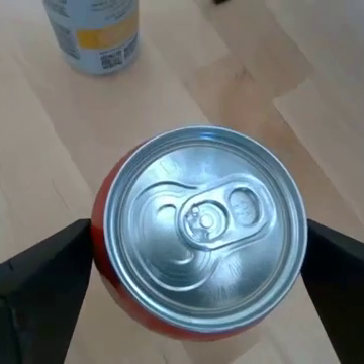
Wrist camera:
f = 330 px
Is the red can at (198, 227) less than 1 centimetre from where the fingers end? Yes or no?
no
